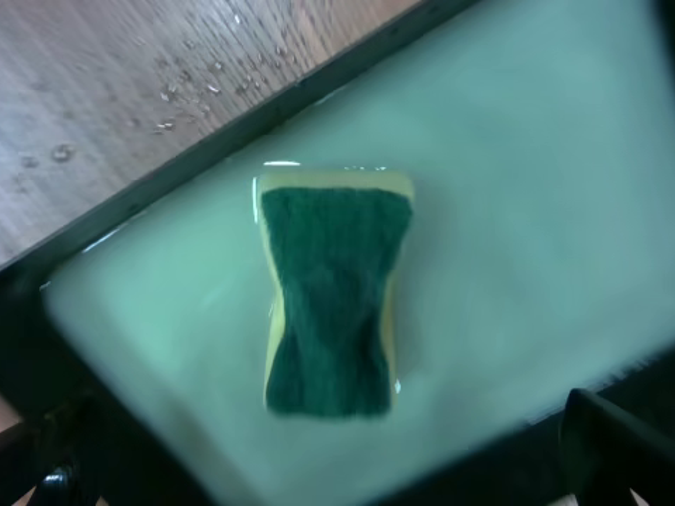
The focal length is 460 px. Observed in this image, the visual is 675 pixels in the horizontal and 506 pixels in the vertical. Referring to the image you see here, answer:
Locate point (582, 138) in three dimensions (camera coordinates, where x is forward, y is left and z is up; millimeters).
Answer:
(179, -96, 45)

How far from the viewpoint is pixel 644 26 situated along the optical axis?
0.17 metres

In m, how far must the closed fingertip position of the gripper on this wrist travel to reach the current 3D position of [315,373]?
0.08

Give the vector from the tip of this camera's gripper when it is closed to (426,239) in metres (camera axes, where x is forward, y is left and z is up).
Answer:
(0.091, -0.038, 0.039)

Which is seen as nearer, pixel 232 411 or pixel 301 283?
pixel 301 283

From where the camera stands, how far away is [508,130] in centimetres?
17.6

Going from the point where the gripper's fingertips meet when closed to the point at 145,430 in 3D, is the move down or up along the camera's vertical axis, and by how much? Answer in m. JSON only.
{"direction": "down", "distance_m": 0.044}

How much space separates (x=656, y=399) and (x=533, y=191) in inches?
4.05

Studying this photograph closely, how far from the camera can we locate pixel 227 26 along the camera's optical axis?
0.532 feet

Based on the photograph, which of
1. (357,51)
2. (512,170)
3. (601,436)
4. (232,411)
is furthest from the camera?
(232,411)

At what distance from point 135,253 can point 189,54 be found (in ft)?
0.26

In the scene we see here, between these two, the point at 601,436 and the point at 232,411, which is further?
the point at 232,411

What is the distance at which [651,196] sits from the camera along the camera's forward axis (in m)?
0.19

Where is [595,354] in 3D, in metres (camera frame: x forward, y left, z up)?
(0.205, -0.116, -0.046)

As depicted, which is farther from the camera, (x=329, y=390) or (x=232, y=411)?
(x=232, y=411)

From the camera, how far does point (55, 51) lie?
0.528ft

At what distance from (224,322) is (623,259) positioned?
6.73 inches

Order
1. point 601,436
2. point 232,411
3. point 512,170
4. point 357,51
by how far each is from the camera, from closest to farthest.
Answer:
1. point 601,436
2. point 357,51
3. point 512,170
4. point 232,411

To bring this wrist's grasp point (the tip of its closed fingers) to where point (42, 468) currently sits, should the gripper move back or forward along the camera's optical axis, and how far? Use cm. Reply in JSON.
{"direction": "back", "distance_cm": 1.9}

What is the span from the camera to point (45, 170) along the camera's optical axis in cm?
17.1

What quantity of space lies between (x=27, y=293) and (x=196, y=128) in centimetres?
8.8

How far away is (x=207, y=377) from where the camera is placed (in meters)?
0.20

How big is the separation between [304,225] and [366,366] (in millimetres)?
58

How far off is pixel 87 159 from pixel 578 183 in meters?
0.19

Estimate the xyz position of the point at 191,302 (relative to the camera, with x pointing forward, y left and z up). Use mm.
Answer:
(186, 60, -20)

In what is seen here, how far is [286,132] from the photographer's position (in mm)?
170

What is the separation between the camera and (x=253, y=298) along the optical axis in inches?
7.38
